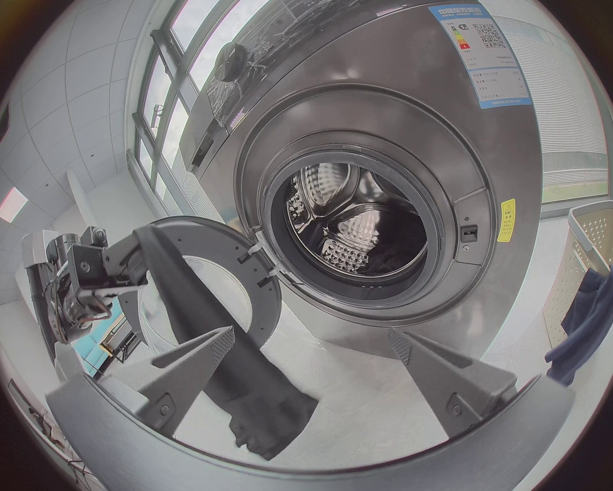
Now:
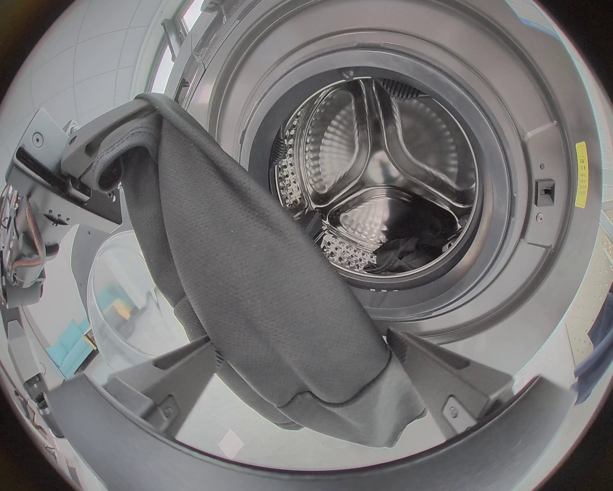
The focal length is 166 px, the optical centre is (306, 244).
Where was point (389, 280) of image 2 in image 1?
[374, 279]
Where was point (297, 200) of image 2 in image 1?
[301, 212]
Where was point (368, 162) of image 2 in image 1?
[359, 183]
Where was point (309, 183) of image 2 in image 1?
[311, 198]
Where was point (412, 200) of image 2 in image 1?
[397, 212]
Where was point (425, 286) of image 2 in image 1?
[397, 285]
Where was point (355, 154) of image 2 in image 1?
[347, 176]
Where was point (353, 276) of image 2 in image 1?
[348, 277]
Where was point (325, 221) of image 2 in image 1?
[325, 228]
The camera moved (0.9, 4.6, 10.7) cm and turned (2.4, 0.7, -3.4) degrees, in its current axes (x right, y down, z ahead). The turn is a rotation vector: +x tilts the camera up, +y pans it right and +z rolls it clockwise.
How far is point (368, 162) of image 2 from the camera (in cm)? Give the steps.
Same point in image 1: (359, 183)
Lens distortion: too large to triangulate
Estimated depth ≈ 36.0 cm
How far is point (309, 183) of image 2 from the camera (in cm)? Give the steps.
Same point in image 1: (311, 198)
Lens distortion: small
Corrected for the turn = (311, 198) rotated by (-2.4, -0.7, 3.4) degrees = (311, 206)
Parallax in y = 206 − 183 = 23 px
Pixels from centre = 206 − 244 = -38 px
Depth = (focal length × move down − pixels from centre × move ahead) ÷ parallax = (166 × 4.6 − (-38) × 10.7) ÷ 23 = (763.6 − (-406.6)) ÷ 23 = 1170.2 ÷ 23 = 50.9 cm
